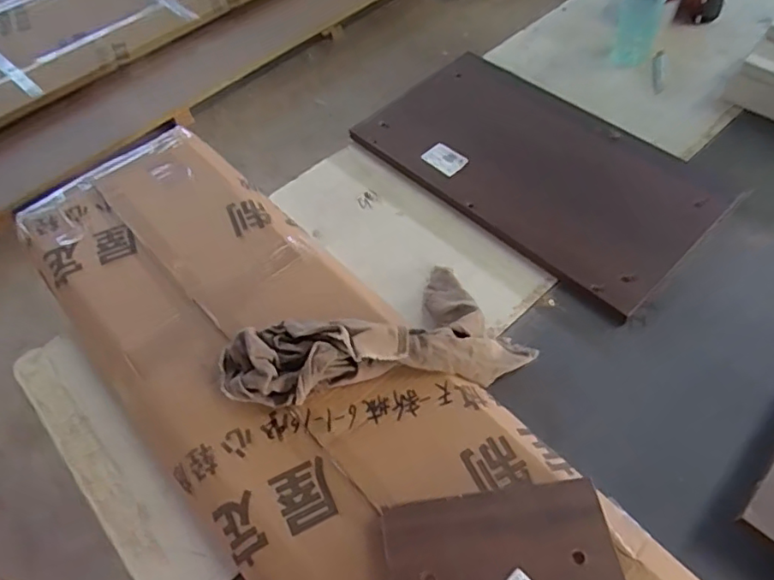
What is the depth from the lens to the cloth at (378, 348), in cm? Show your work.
Opposite edges: (220, 383), (538, 350)
Real size across the line of sight: about 34.4 cm
Apparent size = sqrt((538 - 220)^2 + (383 - 350)^2) = 320 px
Focal length: about 570 px
Distance = focal length * real size / apparent size = 570 * 34.4 / 320 = 61.3 cm
